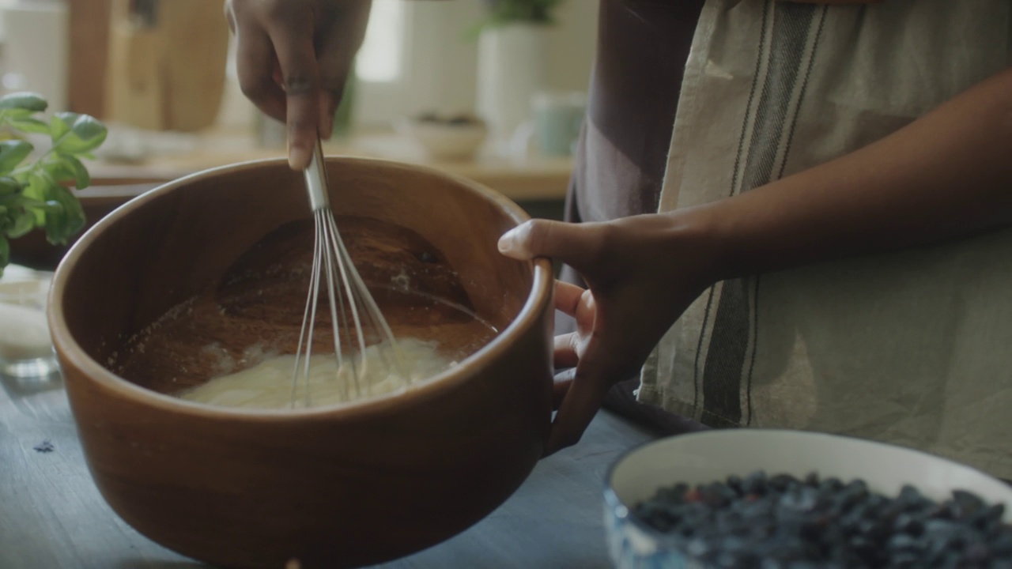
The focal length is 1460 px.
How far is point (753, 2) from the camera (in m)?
0.975
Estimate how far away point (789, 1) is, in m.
0.971
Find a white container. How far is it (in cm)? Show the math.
Pixel: (509, 76)
Endpoints: (497, 148), (519, 24)
Size in pixels = √((519 − 497)² + (148 − 24)²) = 126 px
Actual size ≈ 17.1 cm
Distance = focal length × actual size / size in pixels = 1460 × 17.1 / 126 = 198.1 cm
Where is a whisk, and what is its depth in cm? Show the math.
Pixel: (338, 297)
Endpoints: (318, 139), (354, 396)
Size in pixels = √((354 − 318)² + (396 − 139)²) = 260 px
Actual size ≈ 17.4 cm
Distance = focal length × actual size / size in pixels = 1460 × 17.4 / 260 = 97.7 cm
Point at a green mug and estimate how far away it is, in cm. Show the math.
Pixel: (557, 122)
Endpoints: (553, 155), (563, 93)
Size in pixels = √((563 − 553)² + (155 − 93)²) = 63 px
Actual size ≈ 7.9 cm
Distance = focal length × actual size / size in pixels = 1460 × 7.9 / 63 = 183.1 cm
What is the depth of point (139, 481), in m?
0.867
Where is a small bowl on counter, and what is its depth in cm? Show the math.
Pixel: (444, 136)
Endpoints: (397, 130), (484, 140)
Size in pixels = √((484 − 397)² + (140 − 130)²) = 88 px
Actual size ≈ 10.5 cm
Distance = focal length × actual size / size in pixels = 1460 × 10.5 / 88 = 174.2 cm
